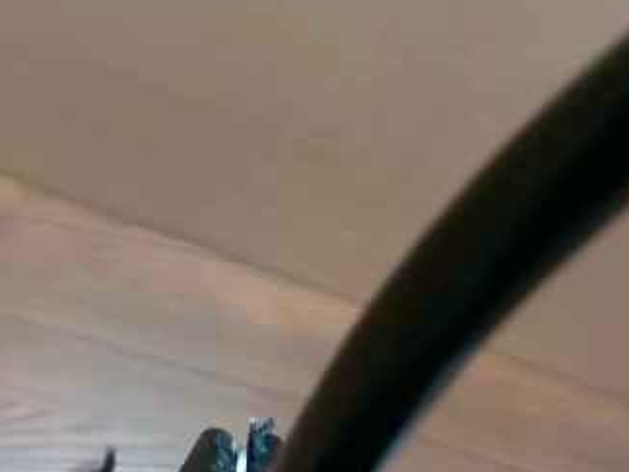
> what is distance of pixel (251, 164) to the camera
26.9 in
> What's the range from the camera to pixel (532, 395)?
37.4 in
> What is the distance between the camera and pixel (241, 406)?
27.4 in
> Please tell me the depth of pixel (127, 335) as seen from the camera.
26.4 in
